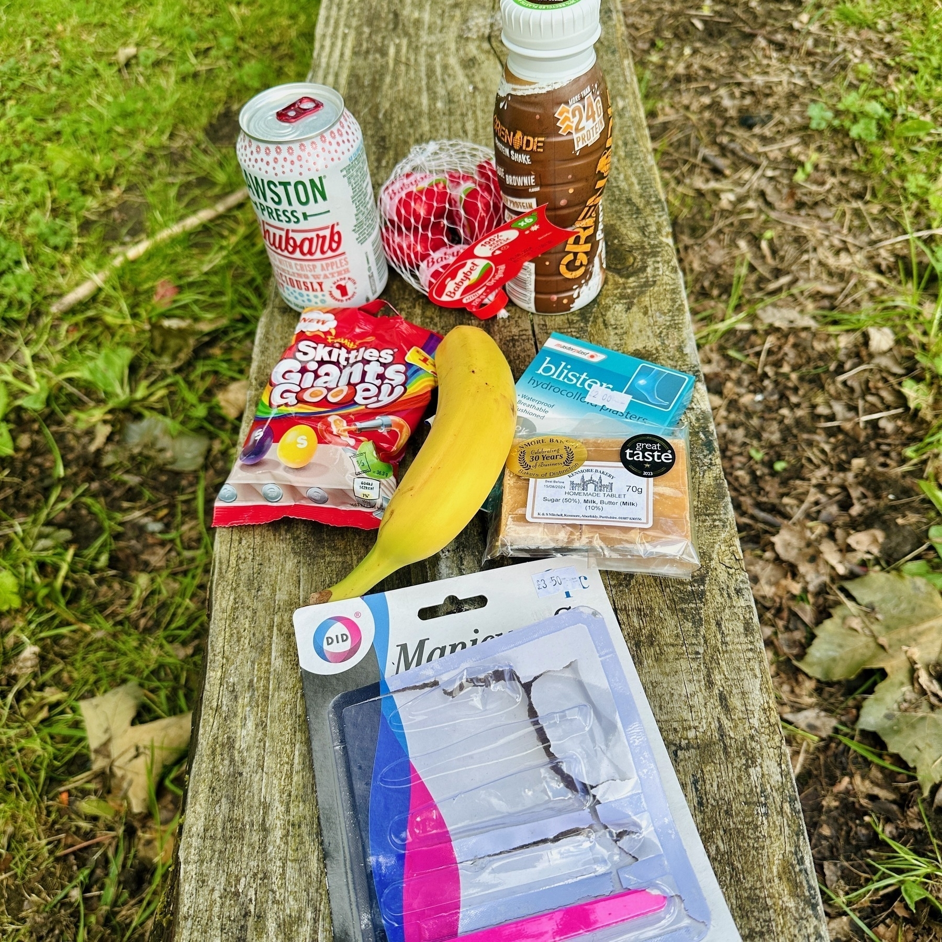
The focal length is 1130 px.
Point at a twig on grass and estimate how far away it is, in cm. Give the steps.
Location: (143, 247)
Edge pixels: (49, 309), (245, 188)
Size in the image = √((245 − 49)² + (309 − 188)²) = 230 px
Physical size ≈ 18.9 cm
Distance from the camera = focal length × physical size ÷ size in the image = 1130 × 18.9 ÷ 230 = 92.9 cm
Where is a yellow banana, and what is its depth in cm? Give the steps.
Location: (445, 461)
Edge pixels: (354, 597), (499, 348)
Size in the image = √((499 − 354)² + (597 − 348)²) = 288 px
Physical size ≈ 13.2 cm
Distance from the camera = focal length × physical size ÷ size in the image = 1130 × 13.2 ÷ 288 = 51.8 cm
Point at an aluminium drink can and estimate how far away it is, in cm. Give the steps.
Location: (313, 195)
Edge pixels: (281, 86), (343, 306)
Size in the image = √((343 − 281)² + (306 − 86)²) = 229 px
Physical size ≈ 11.7 cm
Distance from the camera = focal length × physical size ÷ size in the image = 1130 × 11.7 ÷ 229 = 57.7 cm
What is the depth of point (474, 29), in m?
0.799
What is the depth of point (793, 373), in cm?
82.6
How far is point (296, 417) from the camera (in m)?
0.565
